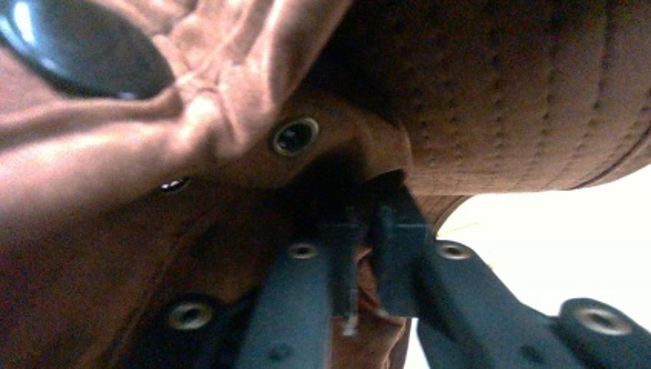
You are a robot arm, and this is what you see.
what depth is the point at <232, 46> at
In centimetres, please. It's roughly 6.7 centimetres from the lens.
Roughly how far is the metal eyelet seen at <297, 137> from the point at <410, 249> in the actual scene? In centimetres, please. Around 3.8 centimetres, point to point.
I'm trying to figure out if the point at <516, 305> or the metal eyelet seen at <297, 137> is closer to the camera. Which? The point at <516, 305>, I think.
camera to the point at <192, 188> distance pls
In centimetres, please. 7.7 centimetres.
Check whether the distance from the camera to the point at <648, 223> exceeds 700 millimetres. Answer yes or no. no
